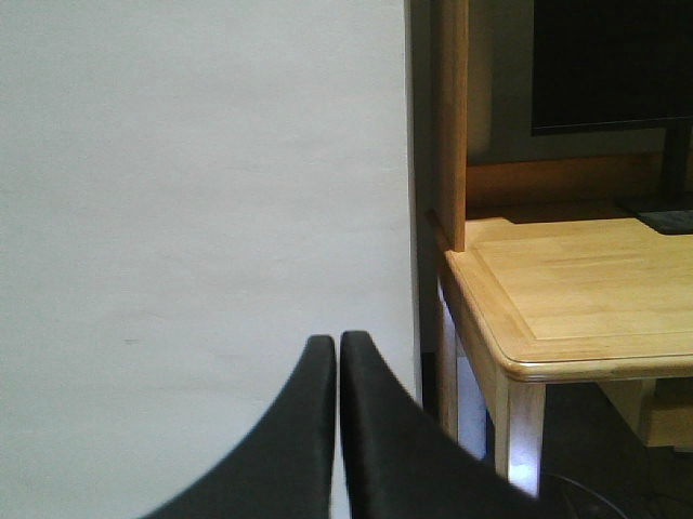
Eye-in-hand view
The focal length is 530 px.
Work out how far point (87, 455) is from point (322, 343).
A) 48cm B) 99cm C) 12cm D) 24cm
Answer:
B
Tell me which of point (340, 274) and point (322, 343) sits nearer to the lens.
A) point (340, 274) B) point (322, 343)
Answer:
B
Would you say point (68, 258) sits under 130cm away from the camera?
A) Yes B) No
Answer:
A
How far off is point (27, 80) from whoever took this picture?
A) 20cm B) 73cm C) 38cm
Answer:
B
Relative to point (287, 449), how far back does point (87, 455) sit?
A) 42cm B) 10cm C) 20cm D) 86cm
Answer:
D
